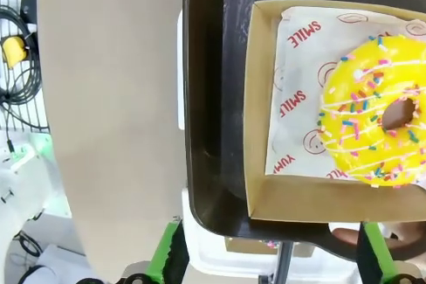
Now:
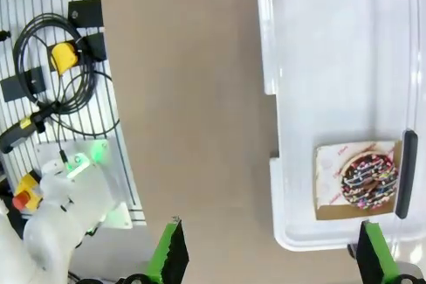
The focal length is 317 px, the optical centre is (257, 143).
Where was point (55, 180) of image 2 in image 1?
[0, 170]
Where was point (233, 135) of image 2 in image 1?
[151, 159]
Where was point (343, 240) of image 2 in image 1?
[254, 271]
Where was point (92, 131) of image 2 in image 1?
[37, 124]
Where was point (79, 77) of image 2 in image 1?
[27, 71]
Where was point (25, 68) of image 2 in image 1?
out of view
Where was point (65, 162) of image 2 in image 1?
[12, 151]
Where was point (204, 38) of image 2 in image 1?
[127, 62]
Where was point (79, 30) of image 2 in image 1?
[28, 25]
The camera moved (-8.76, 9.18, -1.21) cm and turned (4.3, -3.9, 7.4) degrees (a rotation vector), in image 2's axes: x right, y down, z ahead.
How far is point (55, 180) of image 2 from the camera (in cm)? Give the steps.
Match in image 1: (0, 170)
Lens distortion: too large to triangulate
Depth ~ 59.4 cm
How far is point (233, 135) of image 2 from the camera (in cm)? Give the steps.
Match in image 1: (151, 159)
Lens distortion: too large to triangulate
Depth ~ 48.7 cm
